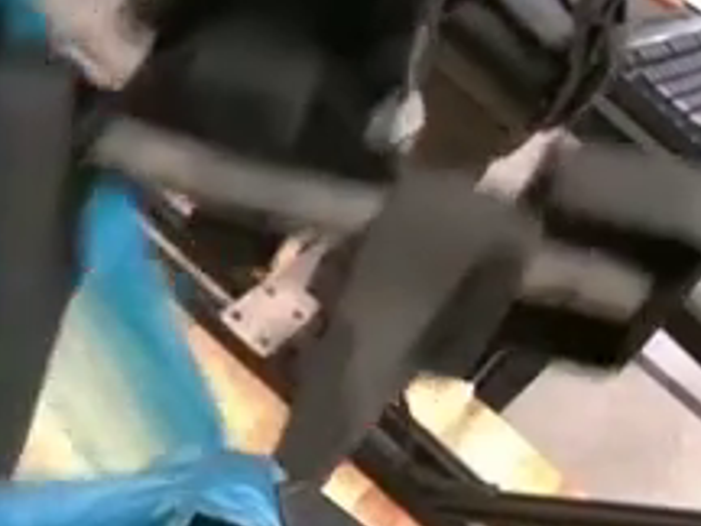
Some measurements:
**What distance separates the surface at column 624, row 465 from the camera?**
Approximately 2411 millimeters.

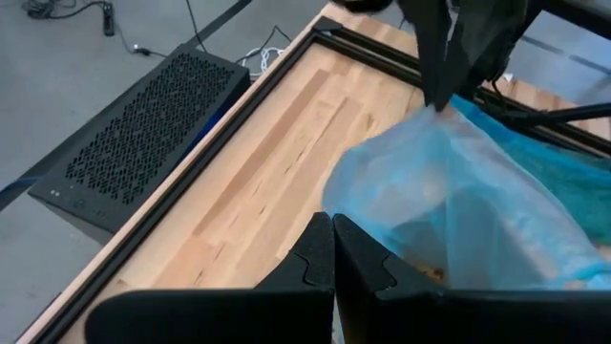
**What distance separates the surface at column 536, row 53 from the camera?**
Approximately 2163 millimeters.

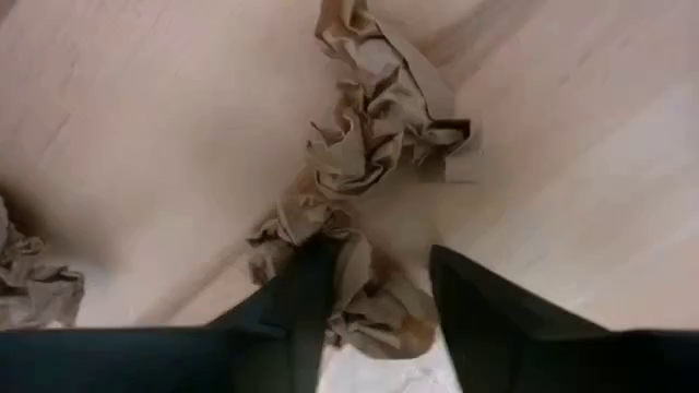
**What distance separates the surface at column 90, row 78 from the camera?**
Approximately 90 millimeters.

